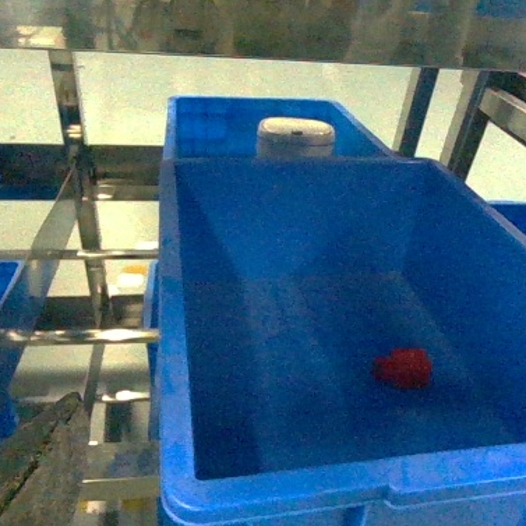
horizontal and vertical gripper correction for the blue bin at (373, 493) (centimetres; positive means right and down): 4.4, 16.9
tool tip to the blue bin at (373, 493) along axis (centimetres): 12.2
